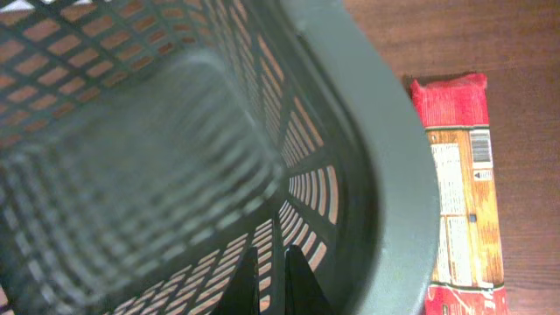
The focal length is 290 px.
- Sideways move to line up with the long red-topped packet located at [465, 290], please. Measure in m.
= right 0.206
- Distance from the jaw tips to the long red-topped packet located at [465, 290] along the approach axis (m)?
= 0.150
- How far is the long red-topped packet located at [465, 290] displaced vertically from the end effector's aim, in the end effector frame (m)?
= down 0.190
